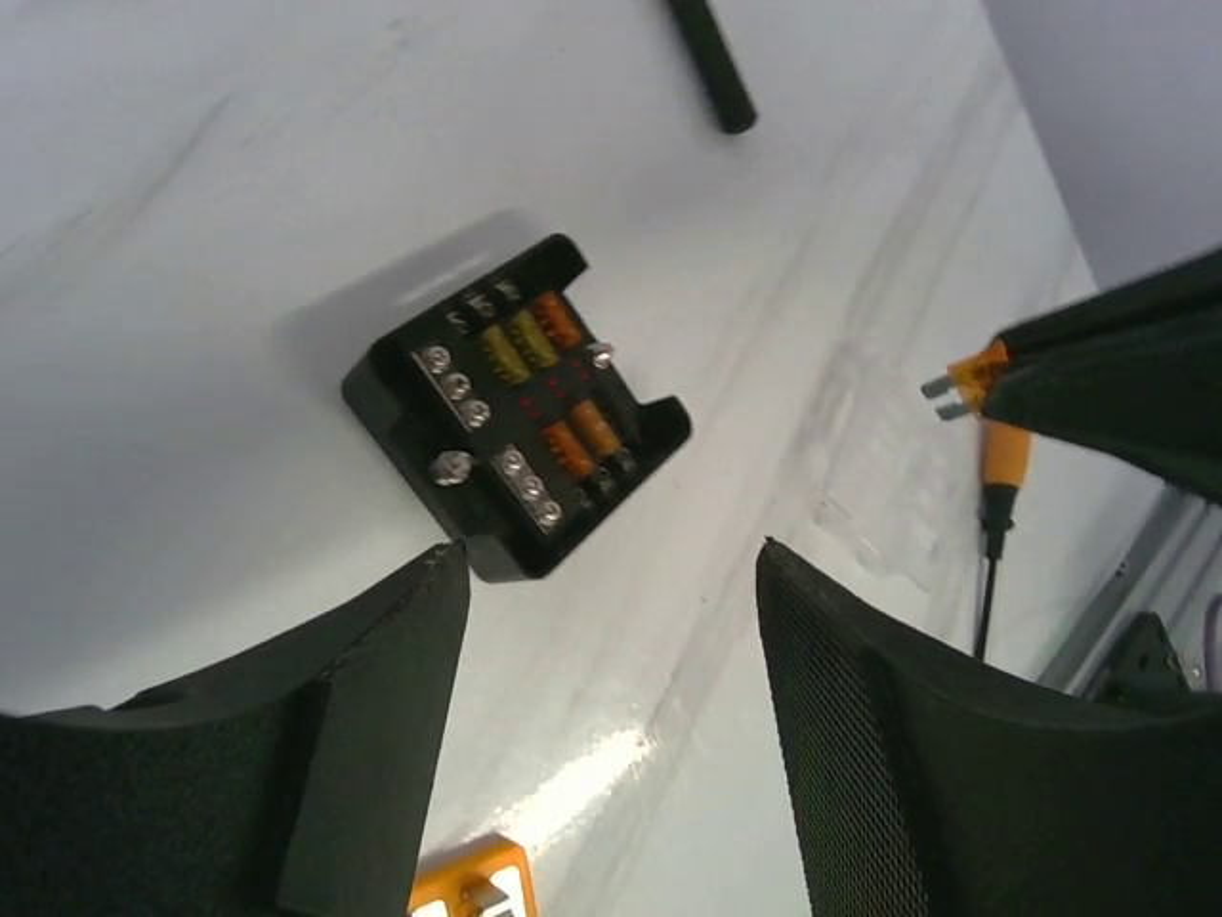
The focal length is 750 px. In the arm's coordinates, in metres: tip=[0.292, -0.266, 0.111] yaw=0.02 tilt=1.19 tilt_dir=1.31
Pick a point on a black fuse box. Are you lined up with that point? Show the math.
Black fuse box: at (499, 405)
Where the gripper would land if lowered vertically: (402, 579)
Error right in the image ~ 0.020 m
Error up in the image ~ 0.054 m
Image right, in the arm's axes = (cos(yaw), sin(yaw)) = (cos(0.02), sin(0.02)) = (1.000, 0.020)
Image up, in the arm's axes = (-sin(yaw), cos(yaw)) = (-0.020, 1.000)
Move = error right * image right + error up * image up = 0.020 * (1.000, 0.020) + 0.054 * (-0.020, 1.000) = (0.019, 0.054) m
New position = tip + move = (0.292, -0.266) + (0.019, 0.054) = (0.311, -0.212) m
Distance to move = sqrt(0.019**2 + 0.054**2) = 0.057 m
Lined up (within 0.02 m)? 0.057 >= 0.02, so no
